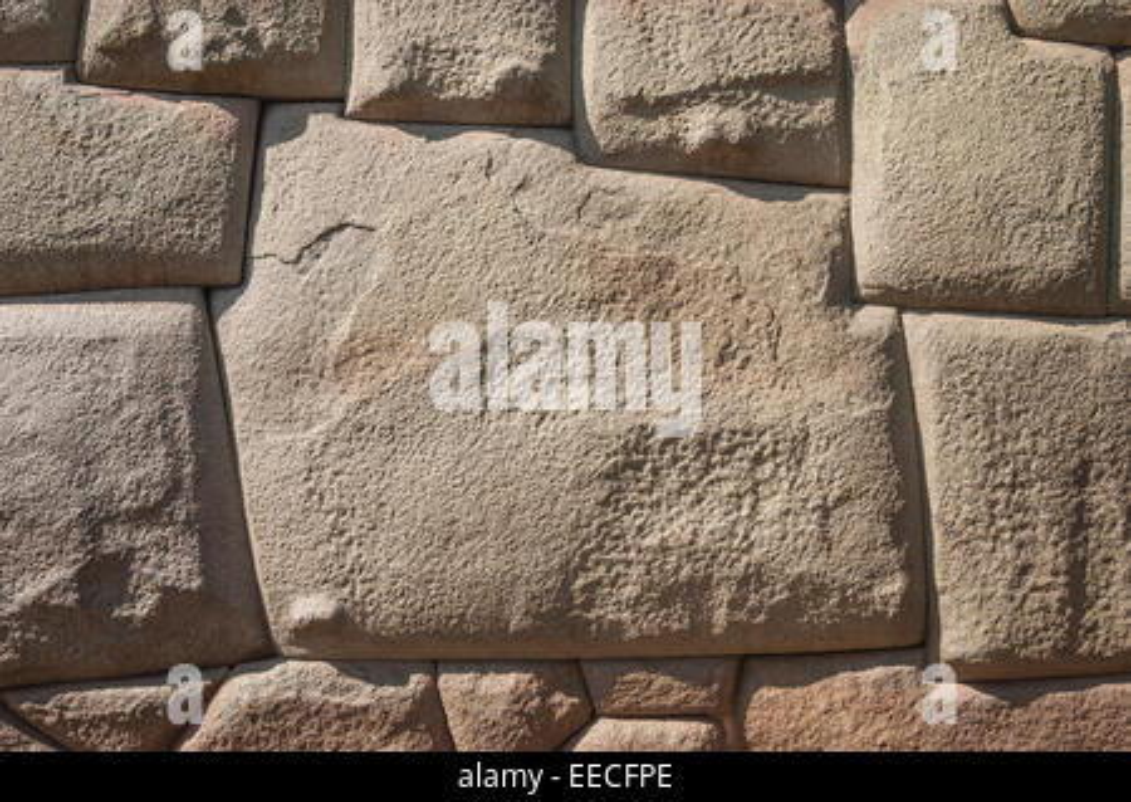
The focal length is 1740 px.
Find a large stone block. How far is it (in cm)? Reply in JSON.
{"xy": [561, 478], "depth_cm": 285.1}
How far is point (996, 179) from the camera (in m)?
2.886
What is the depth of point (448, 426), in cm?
286.5
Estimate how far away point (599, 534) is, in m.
2.851
